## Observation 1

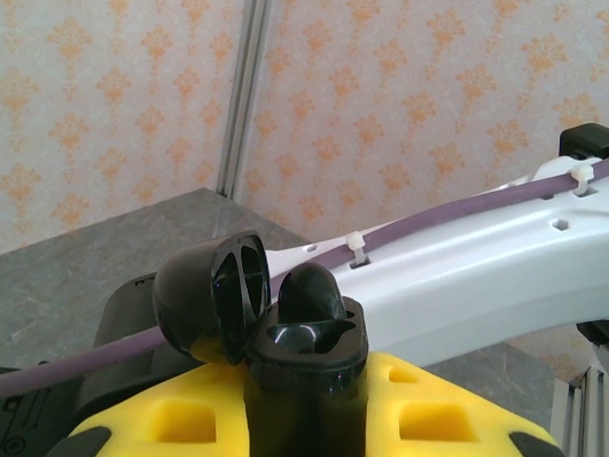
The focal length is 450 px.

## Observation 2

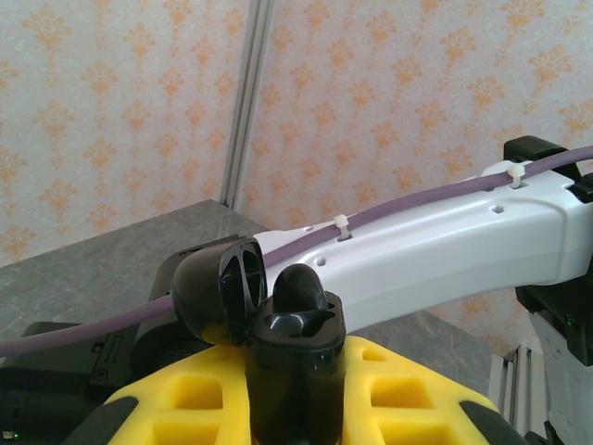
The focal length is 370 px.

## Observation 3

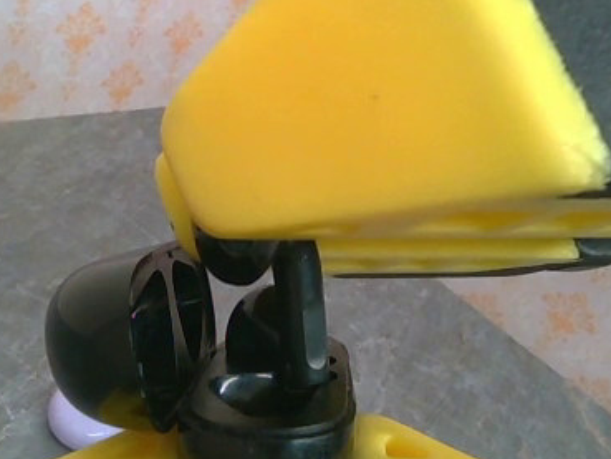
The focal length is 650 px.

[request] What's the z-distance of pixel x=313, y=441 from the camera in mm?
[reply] 65 millimeters
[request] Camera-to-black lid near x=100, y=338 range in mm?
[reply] 66 millimeters
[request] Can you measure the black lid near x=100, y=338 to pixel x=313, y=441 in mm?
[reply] 24 millimeters
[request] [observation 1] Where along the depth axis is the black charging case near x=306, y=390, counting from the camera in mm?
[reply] 65 millimeters
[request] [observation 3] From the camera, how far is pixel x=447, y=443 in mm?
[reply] 519 millimeters
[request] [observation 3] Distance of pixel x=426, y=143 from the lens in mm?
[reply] 56 millimeters
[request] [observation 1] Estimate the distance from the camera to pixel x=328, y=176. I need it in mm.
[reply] 848 millimeters
